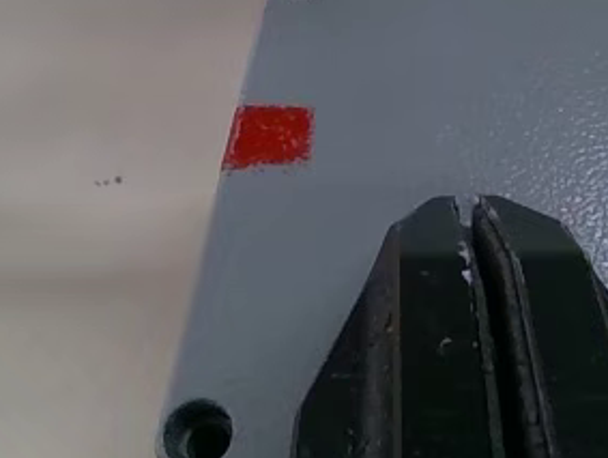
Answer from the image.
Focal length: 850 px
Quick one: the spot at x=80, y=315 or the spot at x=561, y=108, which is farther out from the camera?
the spot at x=80, y=315
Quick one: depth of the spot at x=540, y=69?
4.4 inches
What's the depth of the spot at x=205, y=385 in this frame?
3.9 inches
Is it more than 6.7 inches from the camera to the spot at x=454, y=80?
no
